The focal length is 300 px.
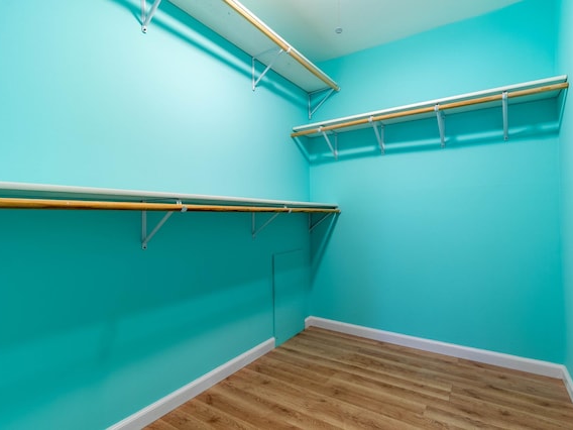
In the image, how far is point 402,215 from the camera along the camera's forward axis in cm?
267

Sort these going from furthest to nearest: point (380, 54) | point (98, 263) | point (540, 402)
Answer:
point (380, 54) → point (540, 402) → point (98, 263)

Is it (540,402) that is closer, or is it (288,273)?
(540,402)

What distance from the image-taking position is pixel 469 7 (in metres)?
2.31

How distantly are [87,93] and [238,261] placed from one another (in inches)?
54.9

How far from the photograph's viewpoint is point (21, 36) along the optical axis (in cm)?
128

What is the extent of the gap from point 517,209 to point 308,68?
1.96 meters

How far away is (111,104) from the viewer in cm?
157

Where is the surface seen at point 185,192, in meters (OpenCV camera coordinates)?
(-0.64, -0.14, 1.92)

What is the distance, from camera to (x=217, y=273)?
2131mm

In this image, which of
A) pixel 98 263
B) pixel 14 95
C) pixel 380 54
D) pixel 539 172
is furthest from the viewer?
pixel 380 54

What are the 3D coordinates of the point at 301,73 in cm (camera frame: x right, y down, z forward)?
(13, -129, 275)

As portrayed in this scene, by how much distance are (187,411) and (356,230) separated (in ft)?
6.45

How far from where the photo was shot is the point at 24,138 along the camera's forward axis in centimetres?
128

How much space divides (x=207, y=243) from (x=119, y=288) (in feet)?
2.01

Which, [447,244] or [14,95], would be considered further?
[447,244]

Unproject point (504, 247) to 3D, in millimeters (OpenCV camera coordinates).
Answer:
(1653, 248, 2252)

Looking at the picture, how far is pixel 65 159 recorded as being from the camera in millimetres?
1403

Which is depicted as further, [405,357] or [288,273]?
[288,273]

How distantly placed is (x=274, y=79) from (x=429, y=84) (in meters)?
1.34

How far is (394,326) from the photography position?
2.70 m

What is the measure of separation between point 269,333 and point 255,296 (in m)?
0.40

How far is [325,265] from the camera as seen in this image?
3.11 m
